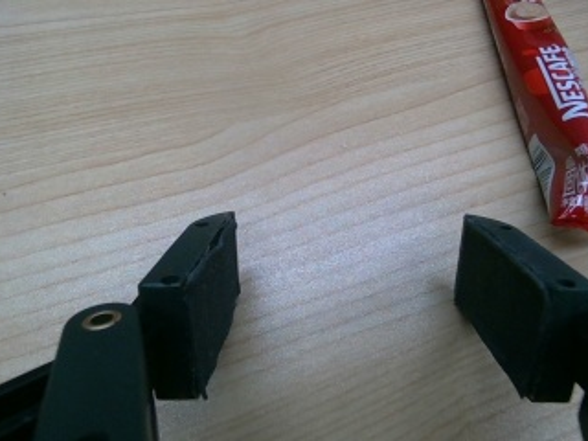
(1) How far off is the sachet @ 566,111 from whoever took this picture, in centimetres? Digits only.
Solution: 11.4
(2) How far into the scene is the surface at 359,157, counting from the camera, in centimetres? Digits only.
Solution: 13.0
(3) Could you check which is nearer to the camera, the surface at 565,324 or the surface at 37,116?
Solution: surface at 565,324
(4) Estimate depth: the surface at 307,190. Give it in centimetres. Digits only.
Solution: 12.4
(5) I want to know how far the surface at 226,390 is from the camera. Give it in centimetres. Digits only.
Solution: 9.6
